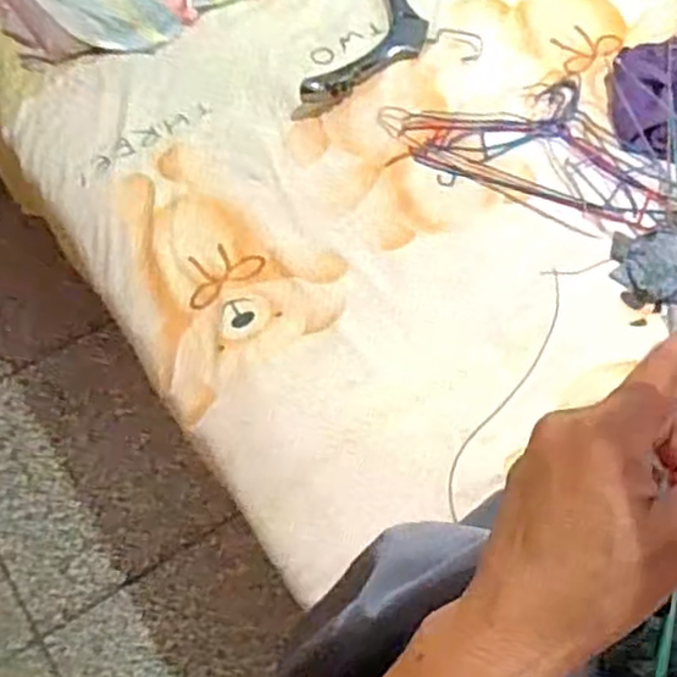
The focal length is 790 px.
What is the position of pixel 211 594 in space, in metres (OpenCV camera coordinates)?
(-0.203, 0.436, 1.366)

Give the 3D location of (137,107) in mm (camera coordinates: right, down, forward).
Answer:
(-275, -326, 1269)

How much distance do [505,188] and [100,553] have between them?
3.044 ft

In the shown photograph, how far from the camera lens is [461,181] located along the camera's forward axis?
3.762 ft

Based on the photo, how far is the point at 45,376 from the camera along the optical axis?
5.372ft

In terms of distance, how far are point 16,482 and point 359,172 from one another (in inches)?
33.86

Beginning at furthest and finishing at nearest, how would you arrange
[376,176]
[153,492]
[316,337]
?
[153,492] → [376,176] → [316,337]

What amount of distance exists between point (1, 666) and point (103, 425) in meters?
0.433

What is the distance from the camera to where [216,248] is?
1.128 metres

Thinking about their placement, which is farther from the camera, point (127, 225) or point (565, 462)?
point (127, 225)

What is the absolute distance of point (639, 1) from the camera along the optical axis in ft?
4.255

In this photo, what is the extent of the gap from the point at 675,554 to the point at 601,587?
0.027 m

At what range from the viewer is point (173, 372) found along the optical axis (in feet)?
3.510

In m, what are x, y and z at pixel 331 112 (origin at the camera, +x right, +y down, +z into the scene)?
(0.002, -0.321, 1.214)

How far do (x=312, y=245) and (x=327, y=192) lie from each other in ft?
0.294

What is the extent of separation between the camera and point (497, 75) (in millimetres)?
1232

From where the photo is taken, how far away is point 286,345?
3.424 feet

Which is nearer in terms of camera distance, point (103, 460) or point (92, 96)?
point (92, 96)

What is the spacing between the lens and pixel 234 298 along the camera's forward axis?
1085 millimetres

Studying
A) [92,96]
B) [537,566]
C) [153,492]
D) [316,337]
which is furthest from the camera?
[153,492]

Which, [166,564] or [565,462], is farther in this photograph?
[166,564]

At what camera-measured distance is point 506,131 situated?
3.886 feet

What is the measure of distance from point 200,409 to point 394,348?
250 mm
